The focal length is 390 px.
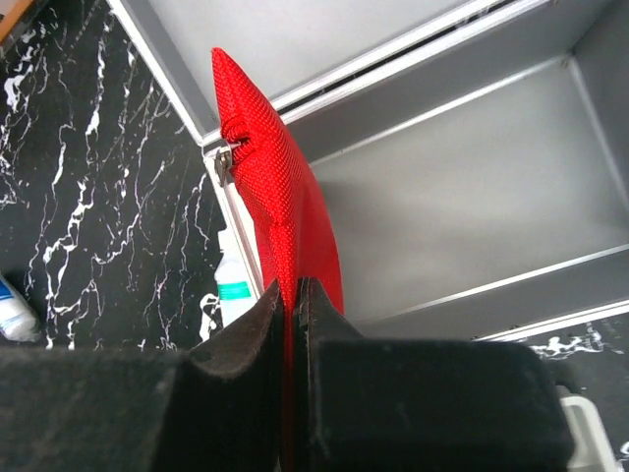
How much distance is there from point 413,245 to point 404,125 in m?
0.10

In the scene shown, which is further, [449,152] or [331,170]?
[331,170]

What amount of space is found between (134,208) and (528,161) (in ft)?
1.21

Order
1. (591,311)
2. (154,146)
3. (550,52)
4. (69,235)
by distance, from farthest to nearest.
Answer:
(69,235) → (154,146) → (550,52) → (591,311)

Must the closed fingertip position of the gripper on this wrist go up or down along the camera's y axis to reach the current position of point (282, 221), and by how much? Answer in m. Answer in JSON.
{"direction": "up", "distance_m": 0.022}

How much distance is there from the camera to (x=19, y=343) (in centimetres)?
46.4

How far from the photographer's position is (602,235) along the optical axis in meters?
0.28

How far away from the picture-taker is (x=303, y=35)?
23.6 centimetres

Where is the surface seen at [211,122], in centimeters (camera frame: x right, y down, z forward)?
(-6.6, -7.5, 24.7)

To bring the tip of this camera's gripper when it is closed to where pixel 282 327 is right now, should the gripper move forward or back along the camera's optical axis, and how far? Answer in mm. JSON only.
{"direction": "back", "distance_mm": 41}

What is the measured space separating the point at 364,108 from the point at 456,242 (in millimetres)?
136

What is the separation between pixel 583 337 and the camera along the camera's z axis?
0.29 m

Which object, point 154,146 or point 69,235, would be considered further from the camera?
point 69,235

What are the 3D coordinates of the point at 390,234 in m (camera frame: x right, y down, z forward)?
(0.064, -0.004, 0.326)

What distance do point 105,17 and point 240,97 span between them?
0.39 m

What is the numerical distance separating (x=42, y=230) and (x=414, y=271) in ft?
1.37

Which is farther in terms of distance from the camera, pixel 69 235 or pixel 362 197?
pixel 69 235

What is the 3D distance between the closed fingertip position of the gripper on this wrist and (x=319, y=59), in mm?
160

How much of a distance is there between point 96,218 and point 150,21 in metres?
0.26

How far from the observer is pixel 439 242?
31.6cm

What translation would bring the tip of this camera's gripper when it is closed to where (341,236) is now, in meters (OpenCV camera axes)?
(0.031, -0.020, 0.189)

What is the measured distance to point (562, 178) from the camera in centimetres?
28.7

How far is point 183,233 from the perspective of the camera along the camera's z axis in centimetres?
38.7

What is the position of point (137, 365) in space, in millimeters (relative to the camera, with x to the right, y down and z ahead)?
(-15, 11, 33)

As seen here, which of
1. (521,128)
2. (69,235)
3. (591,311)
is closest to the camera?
(591,311)

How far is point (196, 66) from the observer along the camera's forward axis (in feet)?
0.81

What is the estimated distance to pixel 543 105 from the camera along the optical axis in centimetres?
28.7
